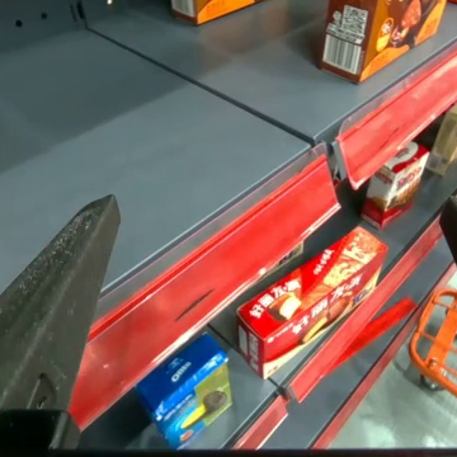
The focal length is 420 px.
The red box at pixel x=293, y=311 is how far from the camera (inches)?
About 21.7 in.
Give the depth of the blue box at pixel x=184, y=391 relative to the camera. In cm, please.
About 45.9 cm.
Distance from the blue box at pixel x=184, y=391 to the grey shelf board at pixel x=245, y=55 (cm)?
About 34.4 cm.
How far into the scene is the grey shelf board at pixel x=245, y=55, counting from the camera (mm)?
About 347 mm.
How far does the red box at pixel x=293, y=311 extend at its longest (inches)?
About 10.1 in.
